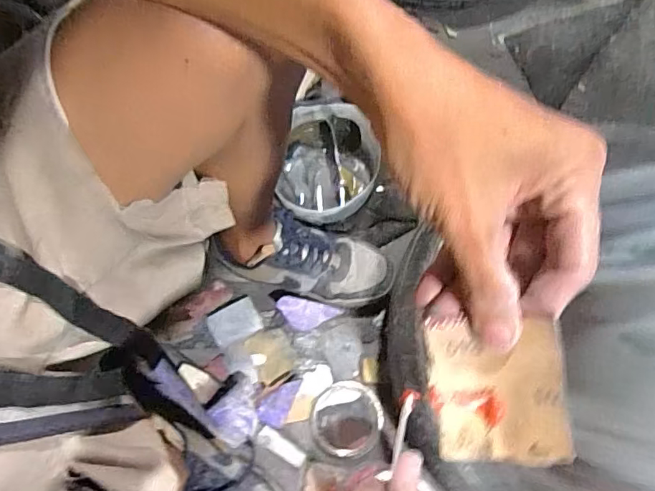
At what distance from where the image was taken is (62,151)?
0.34 meters

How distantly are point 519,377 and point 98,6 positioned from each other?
1.034ft

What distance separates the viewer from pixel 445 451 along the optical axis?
0.23 meters

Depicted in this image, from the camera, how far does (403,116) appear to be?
0.629 feet

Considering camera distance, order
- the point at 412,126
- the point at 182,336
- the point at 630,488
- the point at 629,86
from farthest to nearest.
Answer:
the point at 629,86 > the point at 182,336 > the point at 630,488 > the point at 412,126

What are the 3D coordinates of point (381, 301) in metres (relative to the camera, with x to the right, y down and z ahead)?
(0.077, 0.080, 0.711)

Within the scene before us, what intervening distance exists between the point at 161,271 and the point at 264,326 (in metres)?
0.27

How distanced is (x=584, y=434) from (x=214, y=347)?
500mm

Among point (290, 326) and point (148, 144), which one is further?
point (290, 326)

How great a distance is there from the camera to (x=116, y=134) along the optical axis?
33.4cm

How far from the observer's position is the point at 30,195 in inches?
13.74

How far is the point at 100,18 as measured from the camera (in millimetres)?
307

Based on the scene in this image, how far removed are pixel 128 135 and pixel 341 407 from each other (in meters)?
0.49

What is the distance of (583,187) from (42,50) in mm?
316

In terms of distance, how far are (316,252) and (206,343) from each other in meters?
0.21

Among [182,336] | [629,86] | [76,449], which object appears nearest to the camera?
[76,449]

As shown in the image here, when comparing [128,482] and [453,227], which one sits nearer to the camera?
[453,227]

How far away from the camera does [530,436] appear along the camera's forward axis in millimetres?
220

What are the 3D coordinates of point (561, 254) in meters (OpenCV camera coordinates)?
(0.098, 0.004, 0.210)

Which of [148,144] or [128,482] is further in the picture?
[128,482]

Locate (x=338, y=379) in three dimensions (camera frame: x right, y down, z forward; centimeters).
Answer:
(1.6, 18.6, 69.9)

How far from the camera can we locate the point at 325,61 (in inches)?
8.61

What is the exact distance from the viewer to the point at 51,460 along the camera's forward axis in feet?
1.22
